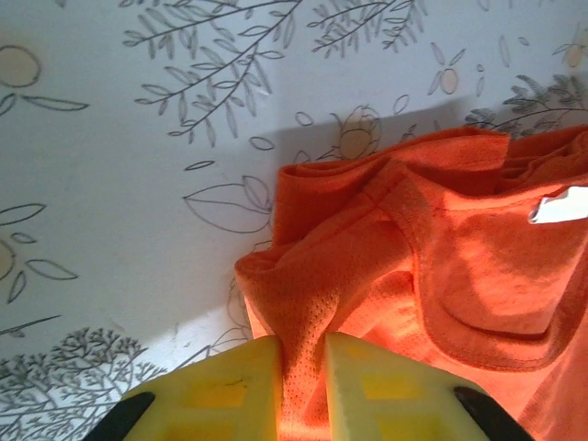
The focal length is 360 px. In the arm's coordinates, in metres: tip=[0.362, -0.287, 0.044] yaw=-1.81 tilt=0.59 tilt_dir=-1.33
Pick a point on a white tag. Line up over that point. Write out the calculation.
White tag: at (568, 206)
Where the gripper would land: (304, 352)
Gap right in the picture ≈ 0.110 m
Gap up in the picture ≈ 0.030 m
Picture right, in the arm's axes = (cos(yaw), sin(yaw)) = (cos(-1.81), sin(-1.81)) = (-0.237, -0.972)
Picture up, in the arm's axes = (-sin(yaw), cos(yaw)) = (0.972, -0.237)
Move = gap right × picture right + gap up × picture up = 0.110 × (-0.237, -0.972) + 0.030 × (0.972, -0.237) = (0.003, -0.114) m
Target = tip + move = (0.362, -0.287) + (0.003, -0.114) = (0.365, -0.401) m
Length of the move = √(0.003² + (-0.114)²) = 0.114 m
Lined up to begin with (within 0.02 m)? 0.114 ≥ 0.02, so no
